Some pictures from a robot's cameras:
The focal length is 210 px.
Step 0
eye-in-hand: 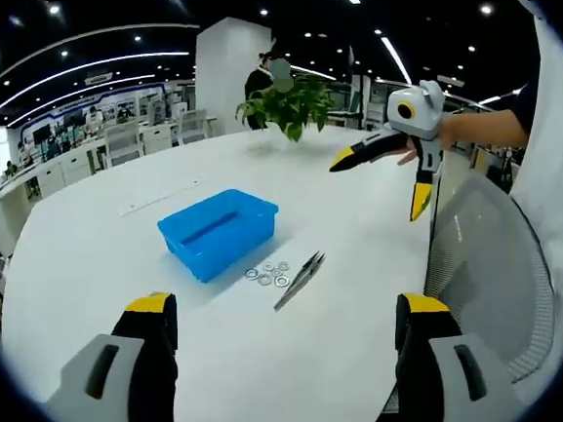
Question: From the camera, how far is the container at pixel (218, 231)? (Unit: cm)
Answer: 35.5 cm

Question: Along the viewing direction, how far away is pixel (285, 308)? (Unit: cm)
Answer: 22.8 cm

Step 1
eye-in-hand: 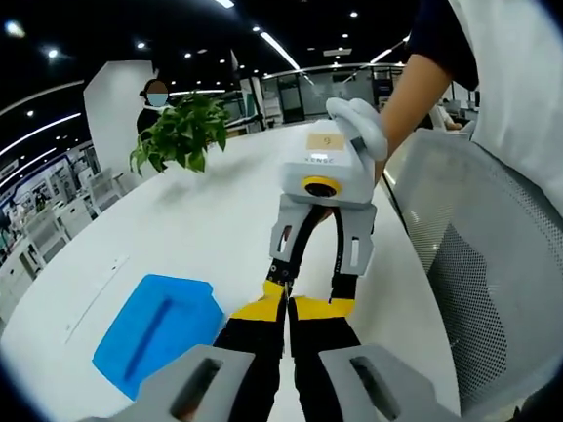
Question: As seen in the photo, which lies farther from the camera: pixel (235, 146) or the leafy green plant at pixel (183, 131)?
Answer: Pixel (235, 146)

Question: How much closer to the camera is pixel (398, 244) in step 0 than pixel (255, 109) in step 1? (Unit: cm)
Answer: 159.0 cm

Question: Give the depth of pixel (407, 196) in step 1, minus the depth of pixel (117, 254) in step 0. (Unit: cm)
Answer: 7.5 cm

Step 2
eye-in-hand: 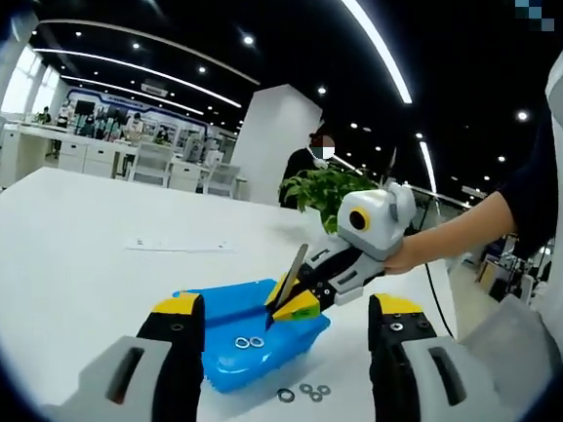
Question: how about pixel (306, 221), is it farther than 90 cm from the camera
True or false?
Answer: True

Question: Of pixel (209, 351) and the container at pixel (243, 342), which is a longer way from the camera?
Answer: The container at pixel (243, 342)

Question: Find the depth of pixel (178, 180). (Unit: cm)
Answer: 237.6 cm

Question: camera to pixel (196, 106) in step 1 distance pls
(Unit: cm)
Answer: 62.8 cm

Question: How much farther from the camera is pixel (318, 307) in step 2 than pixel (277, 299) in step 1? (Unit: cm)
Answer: 7.8 cm

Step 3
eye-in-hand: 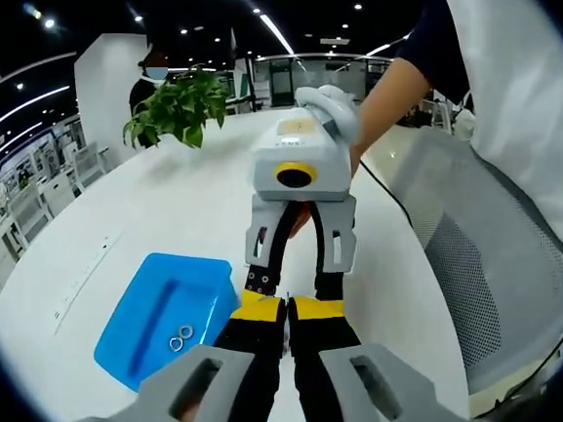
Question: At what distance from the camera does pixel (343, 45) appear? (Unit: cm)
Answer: 416.5 cm

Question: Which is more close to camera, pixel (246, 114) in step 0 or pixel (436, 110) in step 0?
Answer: Pixel (436, 110) in step 0

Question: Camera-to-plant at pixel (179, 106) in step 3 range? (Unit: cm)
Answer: 51.6 cm

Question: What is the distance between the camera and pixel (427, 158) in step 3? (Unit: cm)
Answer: 32.7 cm

